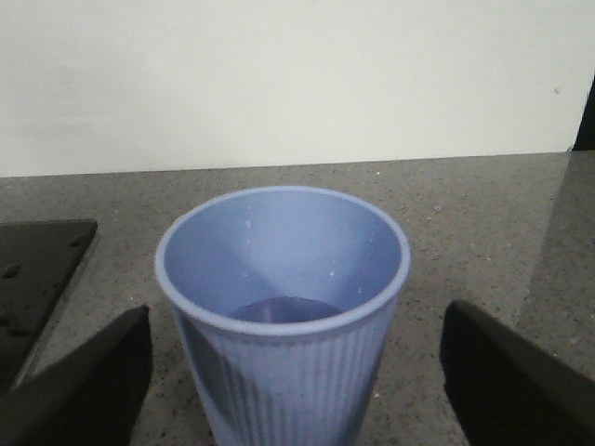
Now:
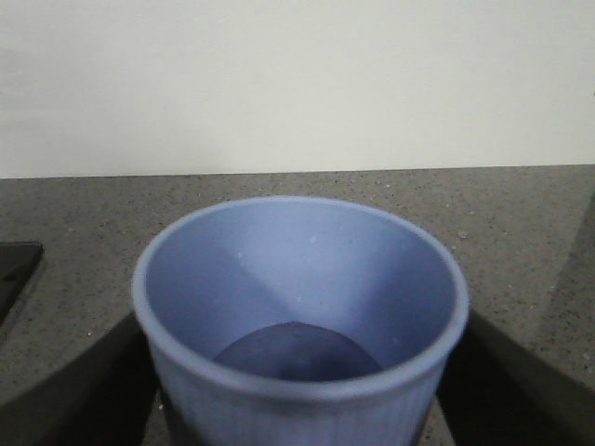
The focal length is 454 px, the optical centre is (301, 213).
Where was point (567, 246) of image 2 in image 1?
[525, 215]
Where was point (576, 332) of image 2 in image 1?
[522, 275]
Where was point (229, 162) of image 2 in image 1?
[242, 156]
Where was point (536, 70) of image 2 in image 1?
[502, 71]
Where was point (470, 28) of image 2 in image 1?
[442, 38]
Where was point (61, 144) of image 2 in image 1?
[105, 145]
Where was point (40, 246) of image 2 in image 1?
[95, 222]
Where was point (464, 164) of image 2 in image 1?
[445, 155]
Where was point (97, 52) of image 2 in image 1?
[134, 68]
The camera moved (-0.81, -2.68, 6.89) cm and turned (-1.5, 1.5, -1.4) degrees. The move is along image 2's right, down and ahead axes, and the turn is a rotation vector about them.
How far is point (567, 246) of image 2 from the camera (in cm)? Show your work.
Same point in image 1: (525, 215)
Lens distortion: small
Corrected for the turn = (525, 215) rotated by (1.5, -1.5, 1.4) degrees = (510, 208)
Shift in x = 510 − 567 = -57 px
Pixels from centre = 510 − 301 = 209 px
Depth = (focal length × move right − pixels from centre × move ahead) / shift = (454 × (-0.81) − 209 × 6.89) / (-57) = (-367.74 − 1440.01) / (-57) = -1807.75 / (-57) = 31.7 cm
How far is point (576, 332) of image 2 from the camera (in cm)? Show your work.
Same point in image 1: (522, 275)
Lens distortion: small
Corrected for the turn = (522, 275) rotated by (1.5, -1.5, 1.4) degrees = (505, 267)
Shift in x = 505 − 576 = -71 px
Pixels from centre = 505 − 301 = 204 px
Depth = (focal length × move right − pixels from centre × move ahead) / shift = (454 × (-0.81) − 204 × 6.89) / (-71) = (-367.74 − 1405.56) / (-71) = -1773.3 / (-71) = 25.0 cm
